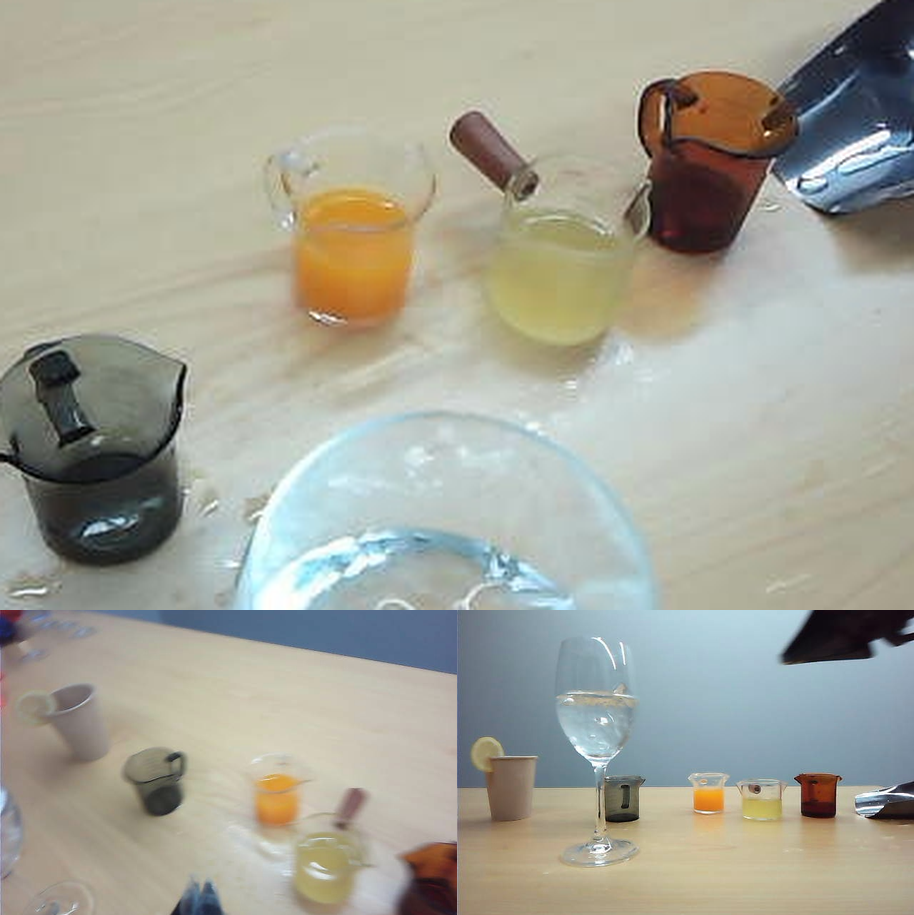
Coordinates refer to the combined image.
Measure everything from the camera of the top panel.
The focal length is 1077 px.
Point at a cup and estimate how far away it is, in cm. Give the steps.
Pixel: (87, 446)
Endpoints: (76, 560), (84, 336)
Size in pixels = sqrt((84 - 76)^2 + (560 - 336)^2) = 224 px
Real size: about 7.7 cm
Depth = focal length * real size / size in pixels = 1077 * 7.7 / 224 = 37.0 cm
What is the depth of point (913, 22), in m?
0.57
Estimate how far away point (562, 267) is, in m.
0.45
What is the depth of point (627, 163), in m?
0.54
